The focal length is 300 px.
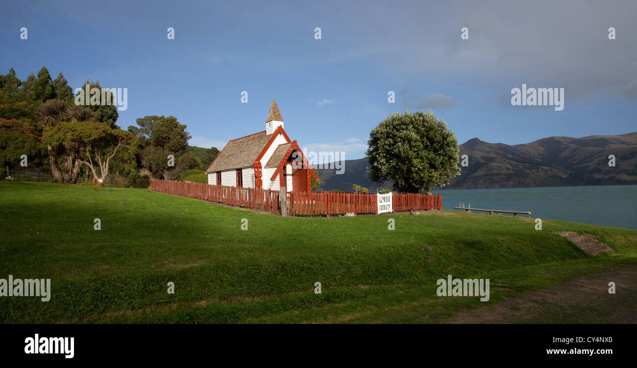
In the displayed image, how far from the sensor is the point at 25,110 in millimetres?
45969

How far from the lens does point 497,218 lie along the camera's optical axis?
1022 inches

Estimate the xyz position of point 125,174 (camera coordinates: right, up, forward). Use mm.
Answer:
(-34969, 1728, 54406)

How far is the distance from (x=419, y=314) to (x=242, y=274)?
186 inches

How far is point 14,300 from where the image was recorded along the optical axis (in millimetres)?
6266

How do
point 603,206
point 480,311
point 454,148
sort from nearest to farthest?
point 480,311
point 454,148
point 603,206

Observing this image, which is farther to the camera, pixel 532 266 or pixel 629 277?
pixel 532 266

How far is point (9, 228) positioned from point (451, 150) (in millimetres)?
35138

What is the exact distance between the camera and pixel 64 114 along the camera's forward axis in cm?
3791

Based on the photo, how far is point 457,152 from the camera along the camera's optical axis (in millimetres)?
34156

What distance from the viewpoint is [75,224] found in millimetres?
12000

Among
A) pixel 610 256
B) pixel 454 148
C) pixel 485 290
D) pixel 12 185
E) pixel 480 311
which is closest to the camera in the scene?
pixel 480 311

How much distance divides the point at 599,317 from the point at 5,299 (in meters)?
12.5

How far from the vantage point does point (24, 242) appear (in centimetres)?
920

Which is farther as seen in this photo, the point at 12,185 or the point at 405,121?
the point at 405,121

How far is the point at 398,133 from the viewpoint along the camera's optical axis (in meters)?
33.2

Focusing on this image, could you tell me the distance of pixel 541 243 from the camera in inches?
587

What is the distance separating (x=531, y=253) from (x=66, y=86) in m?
87.2

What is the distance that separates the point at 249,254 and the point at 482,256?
948cm

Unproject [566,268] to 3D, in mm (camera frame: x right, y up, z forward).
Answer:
(9483, -3249, 11492)

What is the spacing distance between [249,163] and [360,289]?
894 inches

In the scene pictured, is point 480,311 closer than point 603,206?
Yes

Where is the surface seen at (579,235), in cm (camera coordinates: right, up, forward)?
(1468, -288, 1689)
